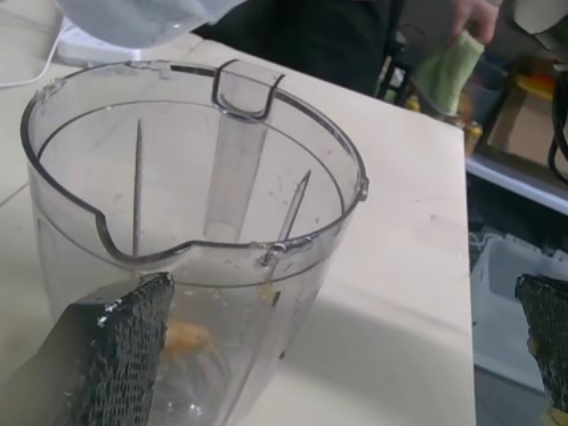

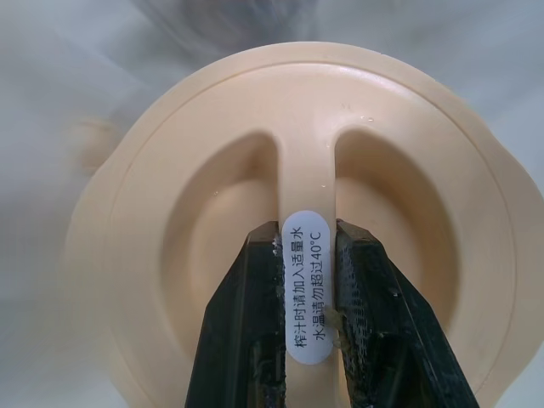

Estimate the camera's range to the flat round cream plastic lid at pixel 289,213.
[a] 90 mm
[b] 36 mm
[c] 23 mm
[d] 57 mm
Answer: a
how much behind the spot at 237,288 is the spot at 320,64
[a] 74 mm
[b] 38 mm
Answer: b
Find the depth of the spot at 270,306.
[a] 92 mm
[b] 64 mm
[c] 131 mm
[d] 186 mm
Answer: b
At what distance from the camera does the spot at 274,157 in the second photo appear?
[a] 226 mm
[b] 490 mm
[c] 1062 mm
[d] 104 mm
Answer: d
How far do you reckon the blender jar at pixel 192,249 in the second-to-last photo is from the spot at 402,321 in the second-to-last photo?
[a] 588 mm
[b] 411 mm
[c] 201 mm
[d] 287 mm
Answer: d
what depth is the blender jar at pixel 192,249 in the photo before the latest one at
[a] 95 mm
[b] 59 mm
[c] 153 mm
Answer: c
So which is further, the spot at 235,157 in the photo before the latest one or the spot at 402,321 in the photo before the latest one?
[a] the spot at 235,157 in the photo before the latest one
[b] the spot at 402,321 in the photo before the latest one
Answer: b
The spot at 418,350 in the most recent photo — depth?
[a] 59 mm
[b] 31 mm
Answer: a
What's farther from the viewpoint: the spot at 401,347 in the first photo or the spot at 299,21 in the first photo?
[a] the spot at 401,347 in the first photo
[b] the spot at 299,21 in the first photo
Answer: b
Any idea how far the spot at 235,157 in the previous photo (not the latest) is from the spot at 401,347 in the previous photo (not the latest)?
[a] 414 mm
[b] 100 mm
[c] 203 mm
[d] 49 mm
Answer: c
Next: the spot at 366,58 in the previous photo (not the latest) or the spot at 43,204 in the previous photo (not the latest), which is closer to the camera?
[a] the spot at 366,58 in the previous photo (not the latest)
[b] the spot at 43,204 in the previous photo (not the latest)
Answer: b
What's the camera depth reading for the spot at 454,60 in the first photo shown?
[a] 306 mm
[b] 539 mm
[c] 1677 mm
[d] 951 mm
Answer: d
